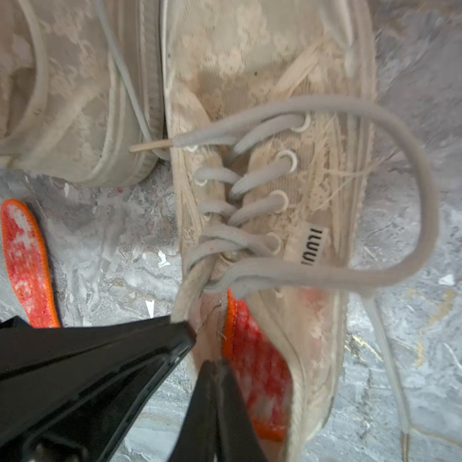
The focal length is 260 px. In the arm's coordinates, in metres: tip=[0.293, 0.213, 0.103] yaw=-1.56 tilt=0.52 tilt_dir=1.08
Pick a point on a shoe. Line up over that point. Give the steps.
Shoe: pixel (269, 66)
Spot straight below the gripper: (279, 280)
Gap right in the image: about -0.003 m
Gap up in the image: about 0.112 m
Image right, in the arm's axes = (cos(yaw), sin(yaw)) = (cos(-1.56), sin(-1.56)) = (0.011, -1.000)
Image up, in the arm's axes = (-sin(yaw), cos(yaw)) = (1.000, 0.011)
Move = gap right * image right + gap up * image up = -0.003 * (0.011, -1.000) + 0.112 * (1.000, 0.011) = (0.112, 0.004) m
Target = tip + move = (0.293, 0.213) + (0.112, 0.004) = (0.405, 0.217) m
Distance to move = sqrt(0.112^2 + 0.004^2) = 0.112 m
Lined up before moving (within 0.02 m)? 0.112 >= 0.02, so no
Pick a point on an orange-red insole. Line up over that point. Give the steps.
Orange-red insole: pixel (25, 254)
Spot straight below the gripper: (279, 280)
Gap right in the image: about -0.282 m
Gap up in the image: about -0.023 m (measured parallel to the ground, though from here the point appears above the landing spot)
Image right, in the arm's axes = (cos(yaw), sin(yaw)) = (cos(-1.56), sin(-1.56)) = (0.011, -1.000)
Image up, in the arm's axes = (-sin(yaw), cos(yaw)) = (1.000, 0.011)
Move = gap right * image right + gap up * image up = -0.282 * (0.011, -1.000) + (-0.023) * (1.000, 0.011) = (-0.026, 0.282) m
Target = tip + move = (0.293, 0.213) + (-0.026, 0.282) = (0.267, 0.495) m
Distance to move = sqrt((-0.026)^2 + 0.282^2) = 0.283 m
Lined up before moving (within 0.02 m)? 0.283 >= 0.02, so no
